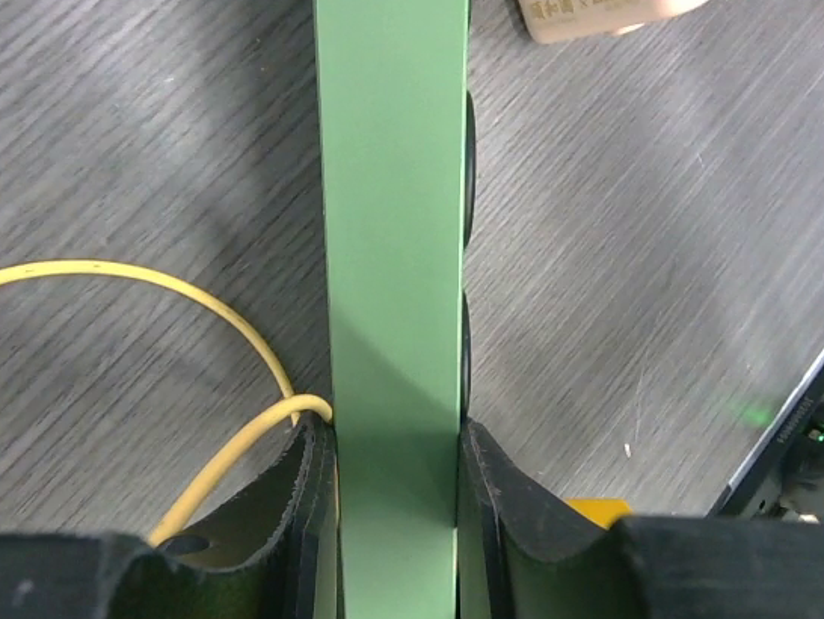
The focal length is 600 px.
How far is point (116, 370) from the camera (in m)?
0.14
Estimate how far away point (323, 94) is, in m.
0.10
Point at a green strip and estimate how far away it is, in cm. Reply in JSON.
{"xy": [390, 46], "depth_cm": 10.0}
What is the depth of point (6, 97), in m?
0.12
